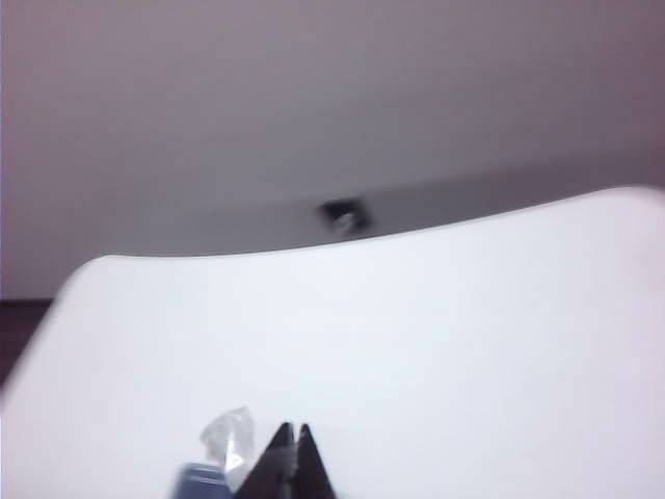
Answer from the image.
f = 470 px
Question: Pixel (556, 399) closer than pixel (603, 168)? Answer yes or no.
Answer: yes

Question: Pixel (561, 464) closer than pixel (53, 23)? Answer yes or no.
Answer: yes

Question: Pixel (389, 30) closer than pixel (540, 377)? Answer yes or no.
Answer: no

